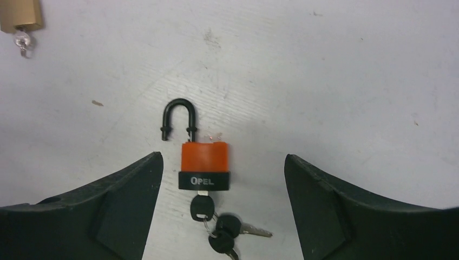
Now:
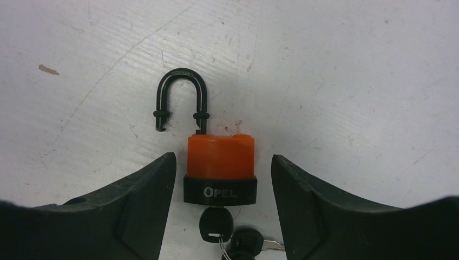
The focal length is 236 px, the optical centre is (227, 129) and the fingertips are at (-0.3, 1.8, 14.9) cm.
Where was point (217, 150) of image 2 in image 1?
[201, 152]
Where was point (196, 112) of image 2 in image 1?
[188, 127]
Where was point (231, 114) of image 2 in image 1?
[213, 128]
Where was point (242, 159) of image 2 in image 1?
[218, 158]
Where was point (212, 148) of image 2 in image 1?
[197, 151]
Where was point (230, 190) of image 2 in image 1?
[209, 179]
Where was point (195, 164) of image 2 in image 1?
[186, 162]
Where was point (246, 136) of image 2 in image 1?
[222, 142]
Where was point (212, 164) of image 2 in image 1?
[197, 161]
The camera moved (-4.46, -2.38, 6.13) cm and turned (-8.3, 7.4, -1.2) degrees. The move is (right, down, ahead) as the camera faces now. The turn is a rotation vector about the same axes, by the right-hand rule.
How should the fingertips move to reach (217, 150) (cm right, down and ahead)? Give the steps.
Match in image 1: (201, 152)
Lens distortion: small
Corrected for the turn = (201, 152) rotated by (8.3, -7.4, 1.2) degrees = (169, 117)
Disparity in x = 169 - 217 = -48 px
Pixels from centre = 169 - 227 = -58 px
Depth = (focal length * move right - pixels from centre * move ahead) / disparity = (236 * (-4.46) - (-58) * 6.13) / (-48) = (-1052.56 - (-355.54)) / (-48) = -697.02 / (-48) = 14.5 cm
Right of the camera = (x - centre x) * depth / focal length = (217 - 227) * 14.5 / 236 = -0.6 cm
Down from the camera = (y - centre y) * depth / focal length = (150 - 129) * 14.5 / 236 = 1.3 cm
From the fingertips = (right, down, depth) - fingertips = (-0.6, 1.3, 14.5) - (-0.3, 1.8, 14.9) = (-0.3, -0.5, -0.4) cm
Between the fingers? yes
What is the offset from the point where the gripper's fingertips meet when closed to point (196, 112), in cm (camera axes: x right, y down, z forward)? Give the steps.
Match in image 1: (188, 127)
Lens distortion: small
Corrected for the turn = (188, 127) rotated by (8.3, -7.4, 1.2) degrees = (155, 91)
Disparity in x = 155 - 196 = -41 px
Pixels from centre = 155 - 227 = -72 px
Depth = (focal length * move right - pixels from centre * move ahead) / disparity = (236 * (-4.46) - (-72) * 6.13) / (-41) = (-1052.56 - (-441.36)) / (-41) = -611.2 / (-41) = 14.9 cm
Right of the camera = (x - centre x) * depth / focal length = (196 - 227) * 14.9 / 236 = -2.0 cm
Down from the camera = (y - centre y) * depth / focal length = (112 - 129) * 14.9 / 236 = -1.1 cm
From the fingertips = (right, down, depth) - fingertips = (-2.0, -1.1, 14.9) - (-0.3, 1.8, 14.9) = (-1.7, -2.9, 0.0) cm
Between the fingers? no
